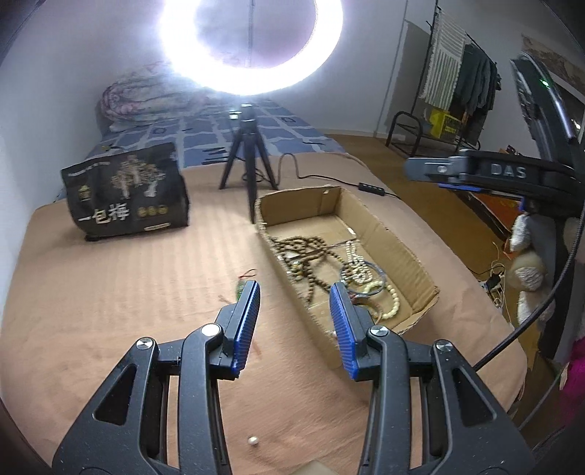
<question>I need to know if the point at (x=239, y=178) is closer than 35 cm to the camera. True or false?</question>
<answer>False.</answer>
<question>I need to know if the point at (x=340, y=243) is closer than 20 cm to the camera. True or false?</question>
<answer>False.</answer>
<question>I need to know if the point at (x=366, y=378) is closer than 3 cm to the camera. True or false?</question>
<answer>False.</answer>
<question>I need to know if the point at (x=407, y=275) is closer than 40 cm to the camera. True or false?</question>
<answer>True.</answer>
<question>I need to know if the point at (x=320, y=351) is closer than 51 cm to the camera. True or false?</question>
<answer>True.</answer>
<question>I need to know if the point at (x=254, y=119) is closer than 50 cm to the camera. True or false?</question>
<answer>True.</answer>
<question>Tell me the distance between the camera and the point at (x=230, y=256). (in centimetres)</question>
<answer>Approximately 32.6 cm.</answer>
